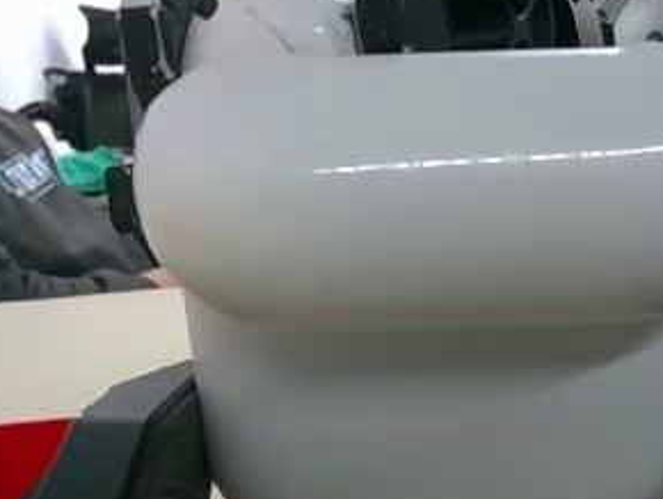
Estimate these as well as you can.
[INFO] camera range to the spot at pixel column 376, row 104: 7.3 cm
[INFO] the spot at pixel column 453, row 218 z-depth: 6.9 cm
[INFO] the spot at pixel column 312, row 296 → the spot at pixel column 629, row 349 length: 2.8 cm
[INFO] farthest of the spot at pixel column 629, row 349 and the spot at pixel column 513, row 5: the spot at pixel column 513, row 5
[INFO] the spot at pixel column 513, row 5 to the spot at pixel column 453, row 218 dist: 6.7 cm
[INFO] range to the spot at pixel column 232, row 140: 7.3 cm
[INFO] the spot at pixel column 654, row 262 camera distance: 6.8 cm
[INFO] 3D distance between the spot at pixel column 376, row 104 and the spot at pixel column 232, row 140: 1.2 cm
